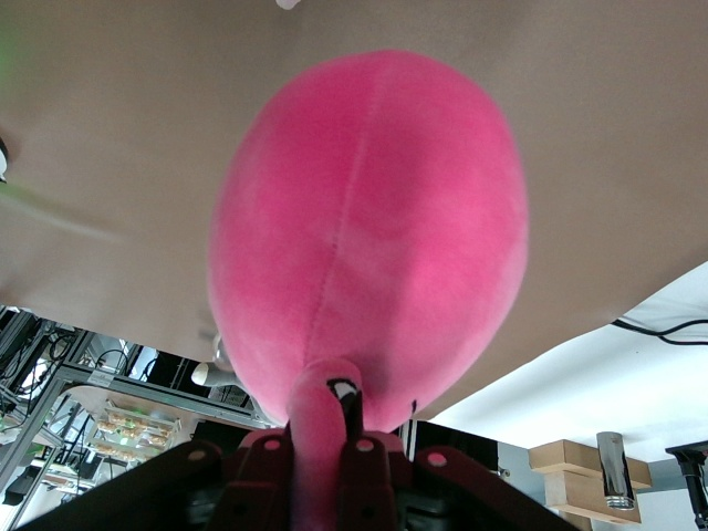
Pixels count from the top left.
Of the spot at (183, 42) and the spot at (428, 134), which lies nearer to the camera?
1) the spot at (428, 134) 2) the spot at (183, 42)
1
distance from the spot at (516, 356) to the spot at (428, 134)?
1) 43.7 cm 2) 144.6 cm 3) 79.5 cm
3
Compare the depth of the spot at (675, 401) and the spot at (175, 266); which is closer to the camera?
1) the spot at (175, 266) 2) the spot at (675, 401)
1
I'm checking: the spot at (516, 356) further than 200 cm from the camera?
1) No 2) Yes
1
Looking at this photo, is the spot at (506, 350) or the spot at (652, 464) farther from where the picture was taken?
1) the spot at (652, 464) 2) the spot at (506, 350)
1
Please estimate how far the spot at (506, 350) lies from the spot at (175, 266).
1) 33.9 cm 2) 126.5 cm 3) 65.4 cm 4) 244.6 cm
3
